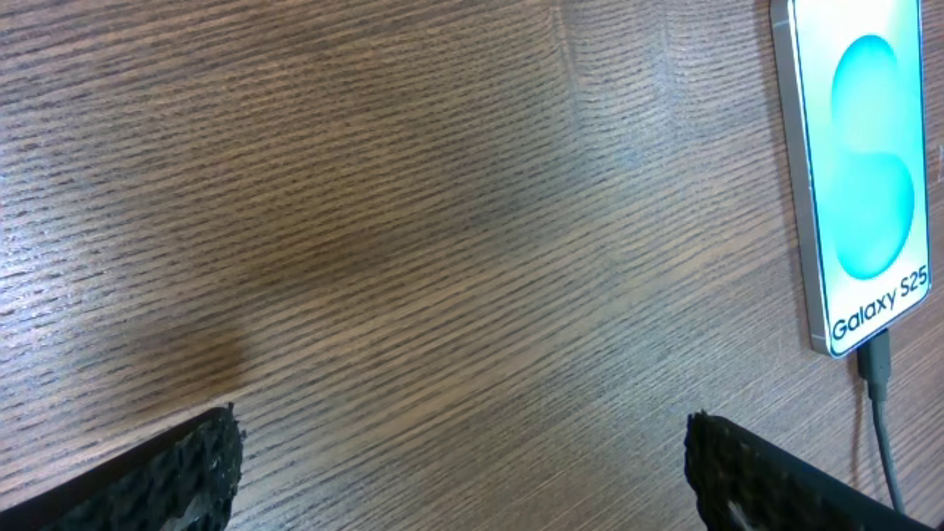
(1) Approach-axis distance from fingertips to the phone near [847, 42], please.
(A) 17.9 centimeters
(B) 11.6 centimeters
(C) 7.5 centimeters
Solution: (B)
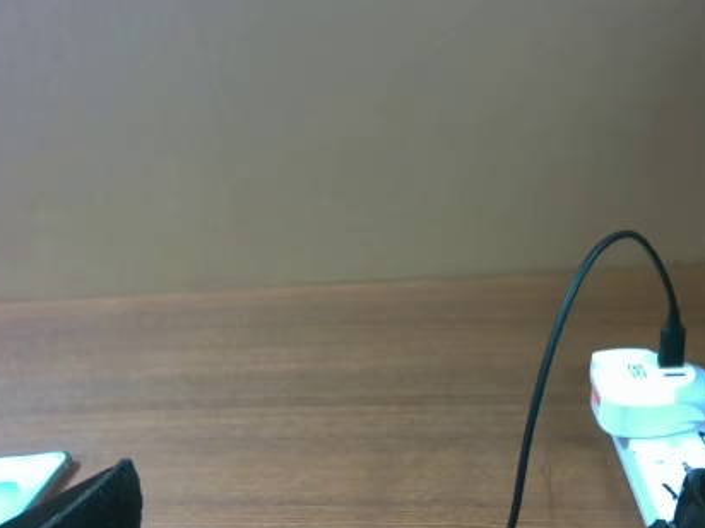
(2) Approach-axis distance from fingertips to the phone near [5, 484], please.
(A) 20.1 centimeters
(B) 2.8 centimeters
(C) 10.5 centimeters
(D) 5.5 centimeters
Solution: (A)
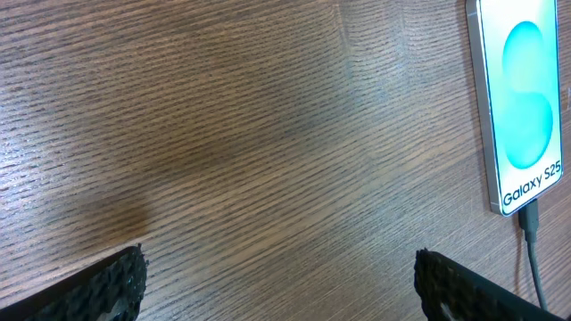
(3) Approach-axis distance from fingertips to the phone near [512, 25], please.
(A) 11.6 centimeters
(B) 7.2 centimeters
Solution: (A)
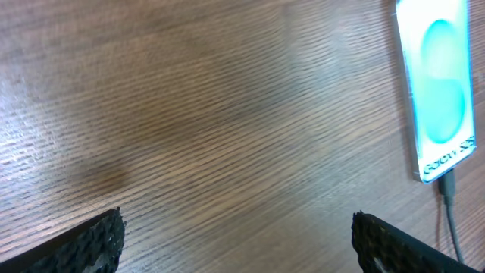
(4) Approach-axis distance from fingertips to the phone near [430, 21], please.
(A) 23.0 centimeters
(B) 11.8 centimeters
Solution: (B)
